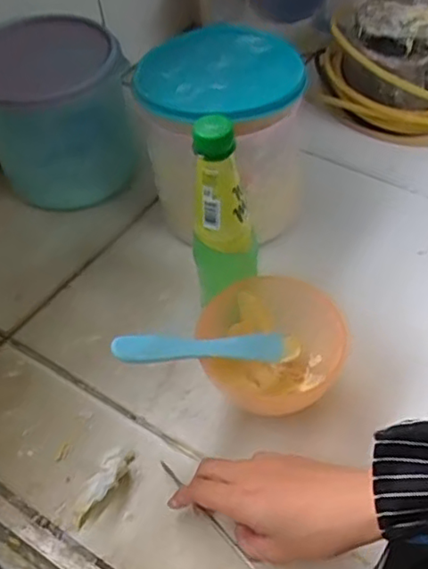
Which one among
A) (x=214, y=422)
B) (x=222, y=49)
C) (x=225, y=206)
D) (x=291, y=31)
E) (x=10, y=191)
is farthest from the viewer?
(x=291, y=31)

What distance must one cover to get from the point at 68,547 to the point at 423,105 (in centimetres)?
60.9

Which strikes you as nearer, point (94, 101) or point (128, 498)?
point (128, 498)

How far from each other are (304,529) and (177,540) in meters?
0.13

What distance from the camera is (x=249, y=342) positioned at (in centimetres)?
51.5

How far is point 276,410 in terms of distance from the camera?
1.621 feet

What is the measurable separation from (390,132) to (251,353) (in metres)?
0.40

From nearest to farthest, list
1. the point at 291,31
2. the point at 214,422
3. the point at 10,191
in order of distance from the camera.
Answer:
1. the point at 214,422
2. the point at 10,191
3. the point at 291,31

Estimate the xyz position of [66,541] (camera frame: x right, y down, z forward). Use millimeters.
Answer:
(-114, 200, 485)

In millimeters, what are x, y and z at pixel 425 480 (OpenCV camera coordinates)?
(129, 120, 368)

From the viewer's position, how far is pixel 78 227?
696 mm

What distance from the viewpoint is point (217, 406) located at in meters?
0.54

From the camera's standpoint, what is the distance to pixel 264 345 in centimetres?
52.3

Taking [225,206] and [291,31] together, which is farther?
[291,31]

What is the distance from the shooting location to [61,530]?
491mm

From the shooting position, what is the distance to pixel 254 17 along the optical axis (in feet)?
2.80

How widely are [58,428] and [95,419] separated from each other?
0.107 feet

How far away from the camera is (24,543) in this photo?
19.28 inches

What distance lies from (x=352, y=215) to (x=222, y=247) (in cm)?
25.8

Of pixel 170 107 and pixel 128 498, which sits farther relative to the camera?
pixel 170 107

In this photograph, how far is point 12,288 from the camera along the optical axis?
0.65 metres

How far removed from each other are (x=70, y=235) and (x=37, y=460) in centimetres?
25.5

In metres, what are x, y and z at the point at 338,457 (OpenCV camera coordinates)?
(0.111, 0.154, 0.543)
